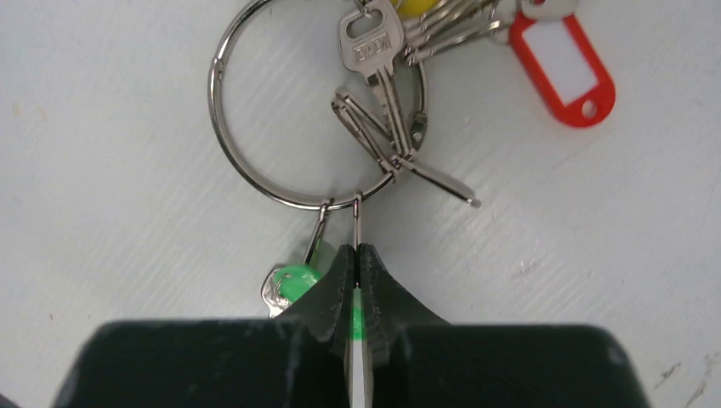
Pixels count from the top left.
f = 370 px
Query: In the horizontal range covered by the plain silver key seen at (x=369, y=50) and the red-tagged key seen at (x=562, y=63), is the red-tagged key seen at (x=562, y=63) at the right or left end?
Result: right
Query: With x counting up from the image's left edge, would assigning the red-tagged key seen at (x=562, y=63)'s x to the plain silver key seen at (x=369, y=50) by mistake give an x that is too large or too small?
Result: too large
